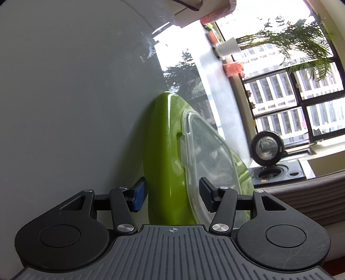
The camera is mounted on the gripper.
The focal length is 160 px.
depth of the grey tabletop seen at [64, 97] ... 127 mm
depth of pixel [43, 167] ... 102 mm
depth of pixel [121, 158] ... 170 mm
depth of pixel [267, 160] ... 1923 mm
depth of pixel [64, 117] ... 125 mm
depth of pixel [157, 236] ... 56 mm
